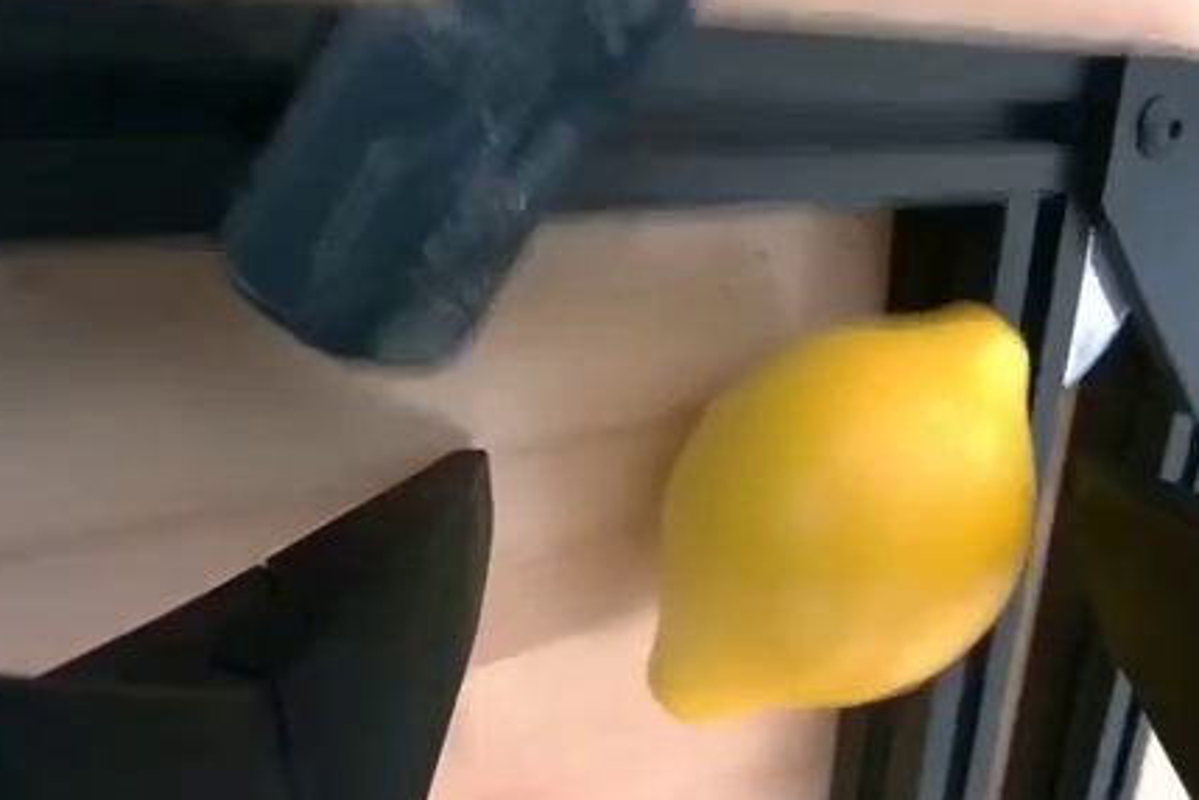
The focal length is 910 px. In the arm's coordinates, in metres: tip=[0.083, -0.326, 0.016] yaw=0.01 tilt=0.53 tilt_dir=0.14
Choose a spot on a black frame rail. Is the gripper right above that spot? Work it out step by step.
Black frame rail: pixel (34, 110)
Spot straight below the gripper: (772, 490)
Offset right in the image ≈ -0.066 m
Offset up in the image ≈ 0.046 m
Image right, in the arm's axes = (cos(yaw), sin(yaw)) = (cos(0.01), sin(0.01)) = (1.000, 0.010)
Image up, in the arm's axes = (-sin(yaw), cos(yaw)) = (-0.010, 1.000)
Move = offset right × image right + offset up × image up = -0.066 × (1.000, 0.010) + 0.046 × (-0.010, 1.000) = (-0.066, 0.045) m
New position = tip + move = (0.083, -0.326) + (-0.066, 0.045) = (0.017, -0.281) m
Distance to move = √((-0.066)² + 0.045²) = 0.080 m
Lined up (within 0.02 m)? 0.080 ≥ 0.02, so no
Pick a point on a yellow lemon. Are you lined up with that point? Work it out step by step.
Yellow lemon: pixel (848, 490)
Spot straight below the gripper: (772, 490)
Offset right in the image ≈ 0.008 m
Offset up in the image ≈ 0.000 m
Image right, in the arm's axes = (cos(yaw), sin(yaw)) = (cos(0.01), sin(0.01)) = (1.000, 0.010)
Image up, in the arm's axes = (-sin(yaw), cos(yaw)) = (-0.010, 1.000)
Move = offset right × image right + offset up × image up = 0.008 × (1.000, 0.010) + 0.000 × (-0.010, 1.000) = (0.008, 0.000) m
New position = tip + move = (0.083, -0.326) + (0.008, 0.000) = (0.091, -0.326) m
Distance to move = √(0.008² + 0.000²) = 0.008 m
Lined up (within 0.02 m)? 0.008 < 0.02, so yes
